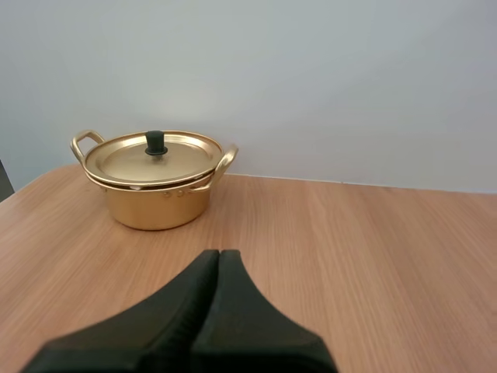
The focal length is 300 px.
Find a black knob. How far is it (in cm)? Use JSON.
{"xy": [155, 143], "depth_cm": 37.3}
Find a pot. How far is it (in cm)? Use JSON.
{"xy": [160, 207], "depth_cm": 33.9}
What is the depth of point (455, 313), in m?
0.282
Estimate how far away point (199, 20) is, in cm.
40.1
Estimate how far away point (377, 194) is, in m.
0.476
